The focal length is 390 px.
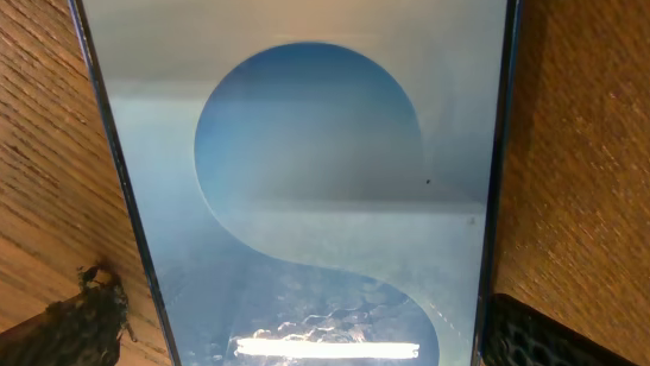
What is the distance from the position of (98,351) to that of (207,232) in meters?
0.039

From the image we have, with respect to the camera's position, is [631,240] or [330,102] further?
[631,240]

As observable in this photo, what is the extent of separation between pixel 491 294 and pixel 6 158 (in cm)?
11.8

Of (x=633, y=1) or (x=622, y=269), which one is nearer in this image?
(x=633, y=1)

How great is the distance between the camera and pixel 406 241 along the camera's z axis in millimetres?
84

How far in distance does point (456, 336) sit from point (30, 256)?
0.105 m

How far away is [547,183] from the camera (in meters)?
0.091

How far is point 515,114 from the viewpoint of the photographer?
0.276 feet

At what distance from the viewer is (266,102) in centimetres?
7.1

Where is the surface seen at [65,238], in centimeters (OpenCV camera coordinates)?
(-6.1, 1.3, 8.8)

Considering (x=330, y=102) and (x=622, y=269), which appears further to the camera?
(x=622, y=269)

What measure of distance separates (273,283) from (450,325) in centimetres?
4.4

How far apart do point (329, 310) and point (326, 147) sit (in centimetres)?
3.9

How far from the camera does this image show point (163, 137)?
0.242 ft

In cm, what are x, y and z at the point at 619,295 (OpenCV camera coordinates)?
(7.8, 3.0, 10.6)

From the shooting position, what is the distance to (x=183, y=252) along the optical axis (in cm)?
8.4

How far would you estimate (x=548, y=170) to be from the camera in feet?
0.295

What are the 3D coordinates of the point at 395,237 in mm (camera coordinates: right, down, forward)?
(15, 11, 83)

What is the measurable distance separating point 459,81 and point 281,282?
0.182 ft

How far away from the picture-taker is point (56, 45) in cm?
7.2

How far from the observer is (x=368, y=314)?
9.1 centimetres
